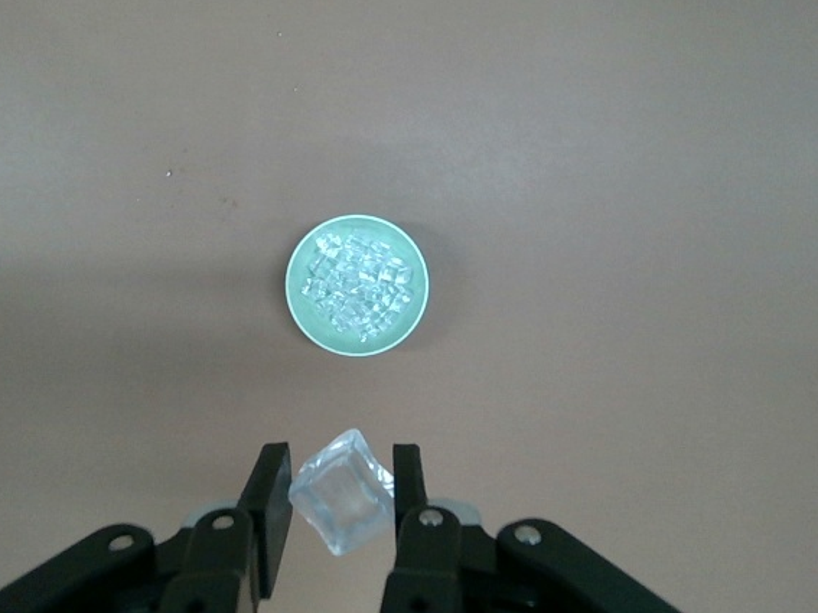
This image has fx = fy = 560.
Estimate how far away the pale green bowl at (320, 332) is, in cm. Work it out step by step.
Real span ~ 13.6 cm
Edges: (286, 285), (427, 285)
Span in the image = 427 - 286 = 141 px
Depth = focal length * real span / span in the image = 560 * 13.6 / 141 = 54.0 cm
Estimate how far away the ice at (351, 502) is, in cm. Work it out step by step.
Real span ~ 2.9 cm
Edges: (316, 454), (375, 536)
Span in the image = sqrt((375 - 316)**2 + (536 - 454)**2) = 101 px
Depth = focal length * real span / span in the image = 560 * 2.9 / 101 = 16.1 cm
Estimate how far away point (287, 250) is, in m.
0.574
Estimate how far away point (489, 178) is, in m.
0.567
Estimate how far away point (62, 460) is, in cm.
59.8
